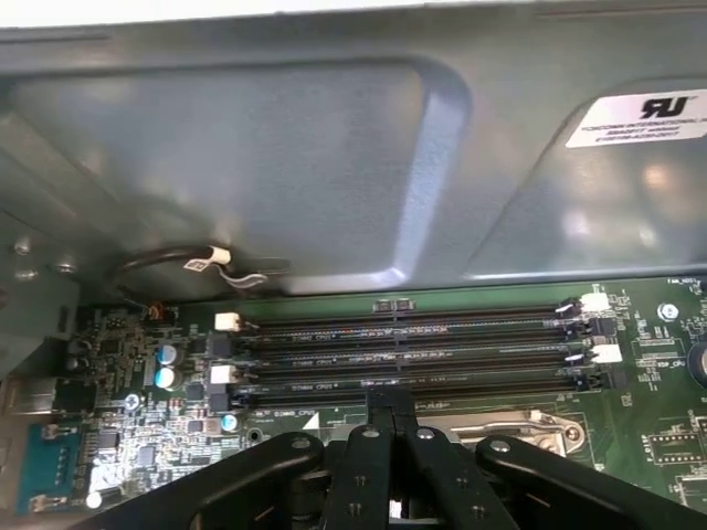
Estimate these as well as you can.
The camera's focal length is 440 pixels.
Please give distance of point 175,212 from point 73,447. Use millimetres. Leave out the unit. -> 116
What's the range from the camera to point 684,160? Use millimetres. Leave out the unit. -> 105
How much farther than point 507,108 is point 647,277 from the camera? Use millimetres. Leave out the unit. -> 109
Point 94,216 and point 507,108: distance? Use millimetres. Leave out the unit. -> 107
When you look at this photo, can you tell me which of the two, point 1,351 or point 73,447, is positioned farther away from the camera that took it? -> point 73,447
